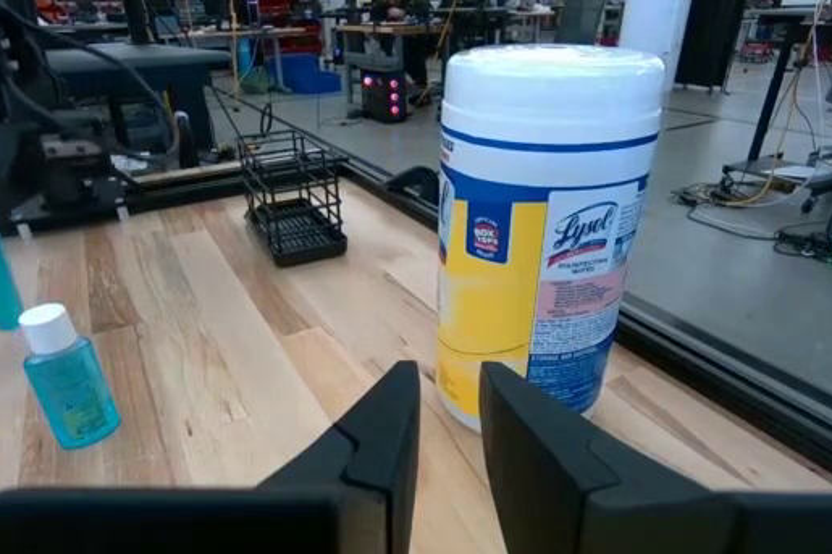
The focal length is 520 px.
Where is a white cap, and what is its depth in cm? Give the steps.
Pixel: (46, 322)
Opposite edges: (38, 305), (58, 351)
Size in the image = √((58 − 38)² + (351 − 305)²) = 50 px
True size ≈ 2.8 cm
Distance from the camera = focal length × true size / size in the image = 520 × 2.8 / 50 = 29.1 cm
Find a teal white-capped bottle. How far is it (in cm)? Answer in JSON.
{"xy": [63, 365], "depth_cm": 29.3}
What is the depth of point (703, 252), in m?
2.608
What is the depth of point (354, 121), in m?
5.108
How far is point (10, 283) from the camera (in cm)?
36.4
